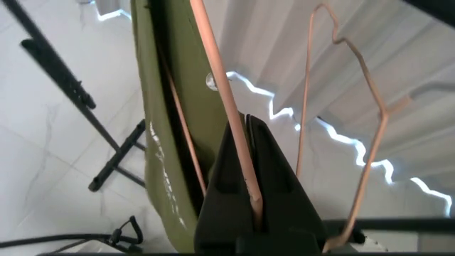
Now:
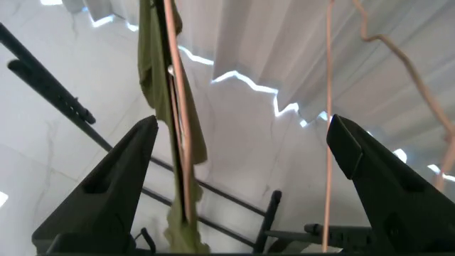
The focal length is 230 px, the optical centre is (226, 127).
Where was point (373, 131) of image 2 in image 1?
[363, 140]
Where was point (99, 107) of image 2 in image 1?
[100, 97]
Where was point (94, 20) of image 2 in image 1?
[100, 14]
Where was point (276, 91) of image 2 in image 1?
[272, 94]
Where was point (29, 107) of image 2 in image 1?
[31, 91]
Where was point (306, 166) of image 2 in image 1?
[295, 168]
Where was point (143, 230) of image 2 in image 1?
[132, 218]
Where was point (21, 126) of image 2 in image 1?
[22, 109]
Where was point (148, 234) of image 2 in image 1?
[137, 222]
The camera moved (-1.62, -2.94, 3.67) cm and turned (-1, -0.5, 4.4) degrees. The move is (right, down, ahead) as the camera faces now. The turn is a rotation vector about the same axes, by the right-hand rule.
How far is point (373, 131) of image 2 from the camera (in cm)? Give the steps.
Match in image 1: (363, 140)
Lens distortion: small
With the camera's turn undone = (363, 140) rotated by (1, 0.5, -4.4) degrees = (366, 125)
Shift in x = 366 - 373 = -7 px, too small to triangulate
Depth by eye ≈ 122.7 cm
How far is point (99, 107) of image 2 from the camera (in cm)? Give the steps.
Match in image 1: (100, 97)
Lens distortion: small
With the camera's turn undone = (100, 97) rotated by (1, 0.5, -4.4) degrees = (100, 103)
Shift in y = 103 - 107 = -4 px, too small to triangulate
Depth by eye ≈ 116.0 cm
